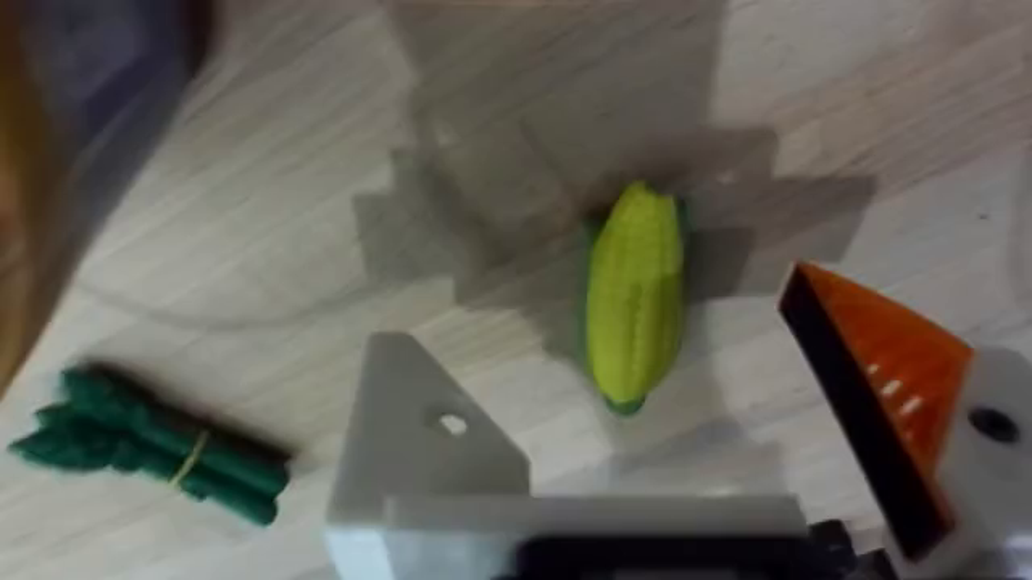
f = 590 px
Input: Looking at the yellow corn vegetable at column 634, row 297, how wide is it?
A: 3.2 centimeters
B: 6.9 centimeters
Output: A: 3.2 centimeters
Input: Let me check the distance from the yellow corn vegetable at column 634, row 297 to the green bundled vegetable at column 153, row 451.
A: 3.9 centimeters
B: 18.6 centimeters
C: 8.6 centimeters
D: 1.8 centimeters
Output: B: 18.6 centimeters
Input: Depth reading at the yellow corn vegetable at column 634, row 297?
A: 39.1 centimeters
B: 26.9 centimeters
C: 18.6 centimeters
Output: C: 18.6 centimeters
